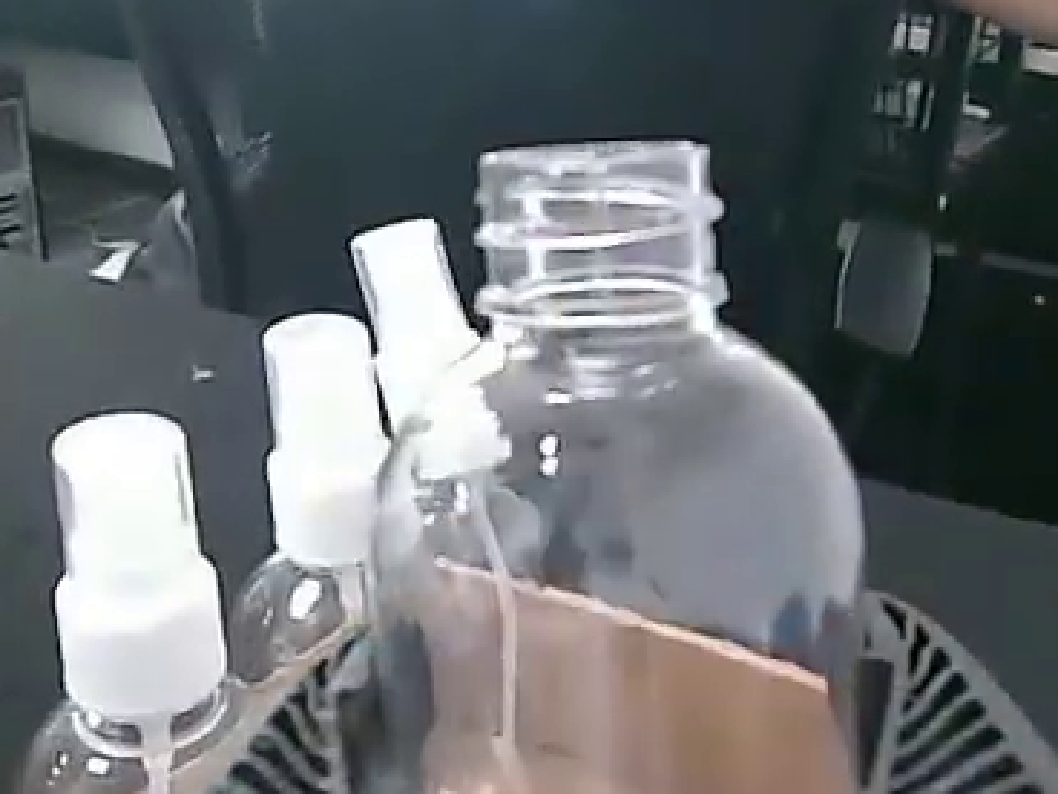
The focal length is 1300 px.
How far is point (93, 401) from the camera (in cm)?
49.2
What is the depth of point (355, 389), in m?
0.224
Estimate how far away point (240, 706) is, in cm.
20.9
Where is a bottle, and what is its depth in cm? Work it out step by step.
Pixel: (139, 723)
Edges: (63, 662), (231, 679)
Size in pixels = √((231 - 63)² + (679 - 662)²) = 169 px
Actual size ≈ 2.6 cm
Distance = focal length · actual size / size in pixels = 1300 · 2.6 / 169 = 20.0 cm
